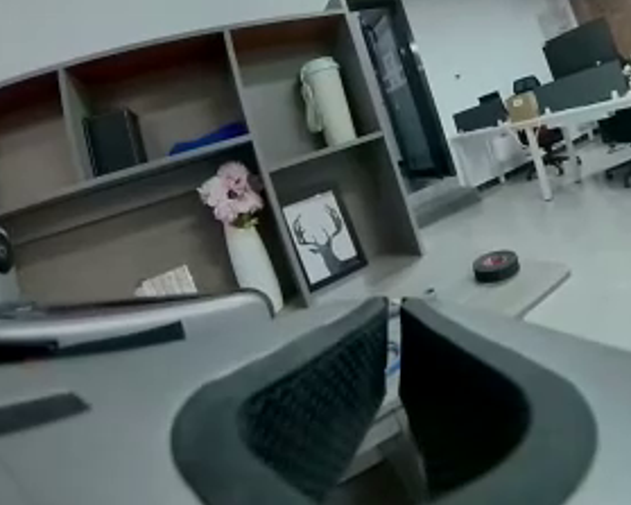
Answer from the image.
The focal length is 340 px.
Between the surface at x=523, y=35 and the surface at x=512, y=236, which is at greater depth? the surface at x=523, y=35
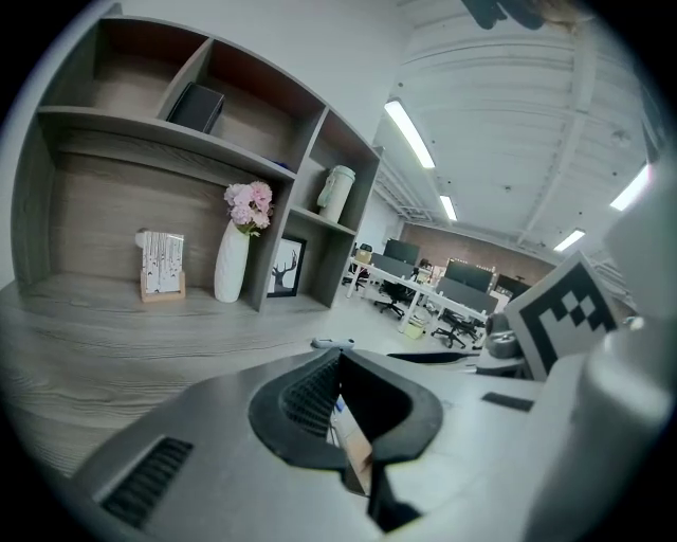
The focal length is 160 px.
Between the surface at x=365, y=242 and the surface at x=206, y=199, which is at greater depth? the surface at x=365, y=242
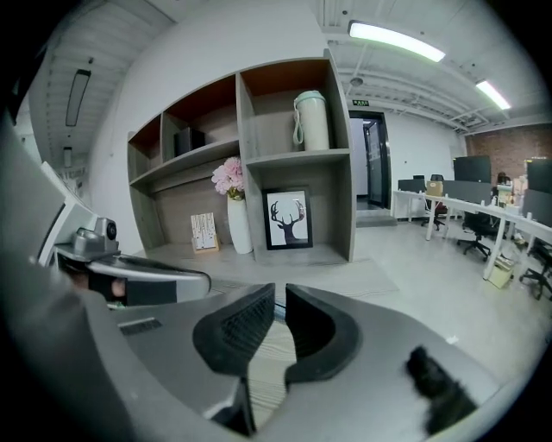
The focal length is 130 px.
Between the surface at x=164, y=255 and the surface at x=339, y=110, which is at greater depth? the surface at x=164, y=255
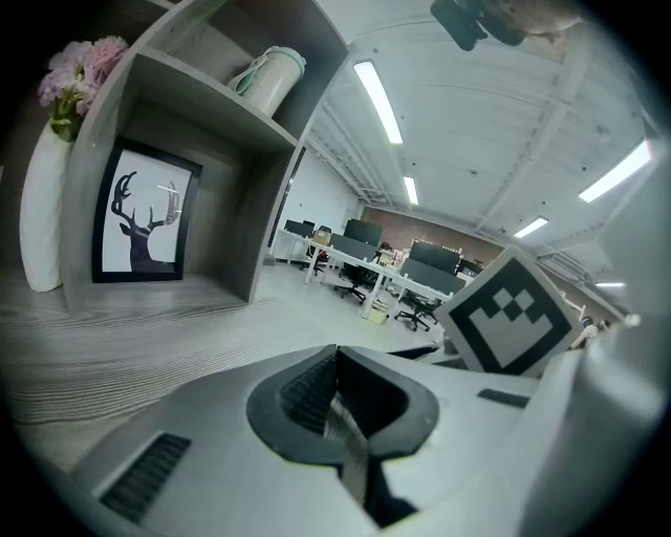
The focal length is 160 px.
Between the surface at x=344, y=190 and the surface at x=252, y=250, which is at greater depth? the surface at x=344, y=190
